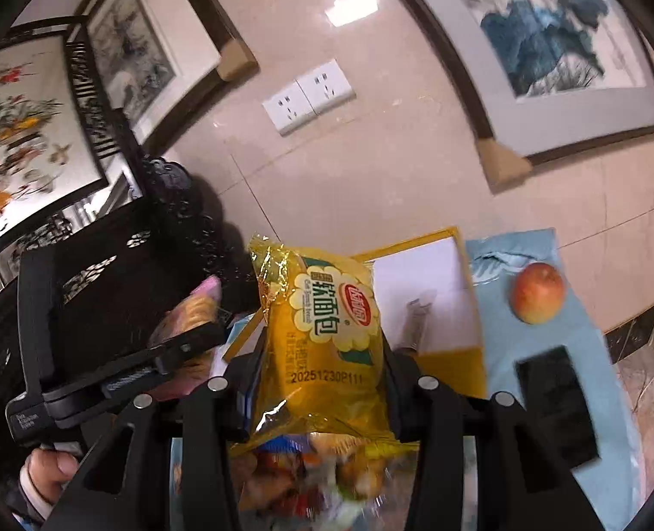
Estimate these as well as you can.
Question: Relative to the bread packet at x=322, y=329, how far back does the spot at pixel x=357, y=158 sit?
a) 69 cm
b) 125 cm
c) 38 cm
d) 21 cm
Answer: c

Question: In terms of depth, which comes first from the camera: the spot at pixel x=280, y=307 or the spot at pixel x=499, y=91?
a) the spot at pixel x=499, y=91
b) the spot at pixel x=280, y=307
Answer: b

Question: i need the depth for the spot at pixel x=352, y=302
a) 11 cm
b) 6 cm
c) 8 cm
Answer: a

Question: Which object has the greater depth, the spot at pixel x=365, y=489 or the spot at pixel x=119, y=190?
a) the spot at pixel x=365, y=489
b) the spot at pixel x=119, y=190
Answer: b

